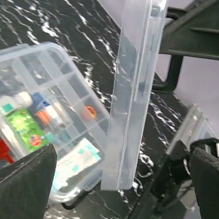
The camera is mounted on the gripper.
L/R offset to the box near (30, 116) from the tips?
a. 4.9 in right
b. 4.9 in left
b
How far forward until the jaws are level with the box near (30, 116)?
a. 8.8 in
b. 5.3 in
b
